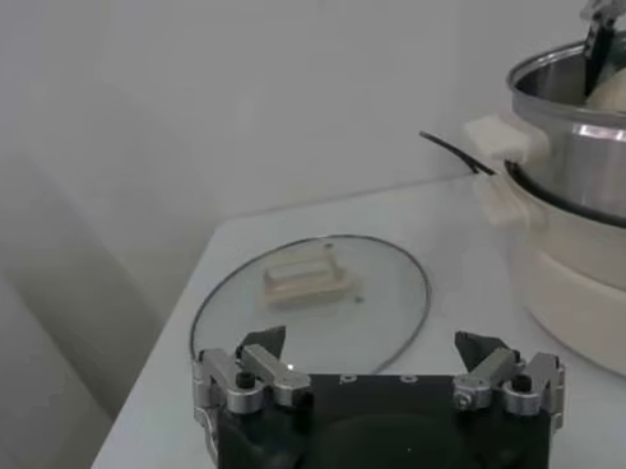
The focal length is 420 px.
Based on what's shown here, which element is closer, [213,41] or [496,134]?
[496,134]

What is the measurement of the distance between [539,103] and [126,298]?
0.783 m

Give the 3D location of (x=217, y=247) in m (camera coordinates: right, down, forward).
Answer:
(-0.144, 0.021, 0.656)

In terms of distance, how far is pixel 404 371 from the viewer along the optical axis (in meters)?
0.364

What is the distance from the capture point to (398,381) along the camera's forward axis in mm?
159

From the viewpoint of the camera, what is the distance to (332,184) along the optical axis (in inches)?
26.94

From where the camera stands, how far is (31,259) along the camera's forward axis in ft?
2.601

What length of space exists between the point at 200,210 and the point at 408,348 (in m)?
0.462

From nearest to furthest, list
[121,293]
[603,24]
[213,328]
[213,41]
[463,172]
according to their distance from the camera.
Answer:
[603,24] < [213,328] < [213,41] < [463,172] < [121,293]

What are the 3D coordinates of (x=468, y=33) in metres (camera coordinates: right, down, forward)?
(0.213, -0.274, 0.555)

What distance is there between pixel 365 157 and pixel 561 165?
0.401 metres

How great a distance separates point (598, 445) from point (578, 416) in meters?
0.024

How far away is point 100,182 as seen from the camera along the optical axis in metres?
0.709

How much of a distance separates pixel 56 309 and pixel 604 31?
0.963 metres

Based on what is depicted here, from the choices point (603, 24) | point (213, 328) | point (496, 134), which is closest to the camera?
point (496, 134)

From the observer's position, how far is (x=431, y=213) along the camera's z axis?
58.2 centimetres

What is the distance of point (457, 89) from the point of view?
59.4 cm

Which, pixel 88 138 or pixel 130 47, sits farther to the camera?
pixel 88 138

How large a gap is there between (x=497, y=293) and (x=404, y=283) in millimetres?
100

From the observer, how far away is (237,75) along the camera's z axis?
610 mm

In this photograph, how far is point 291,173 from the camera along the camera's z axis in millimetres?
681

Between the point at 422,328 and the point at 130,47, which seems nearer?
the point at 422,328

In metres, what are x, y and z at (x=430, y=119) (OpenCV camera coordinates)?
(0.177, -0.173, 0.618)
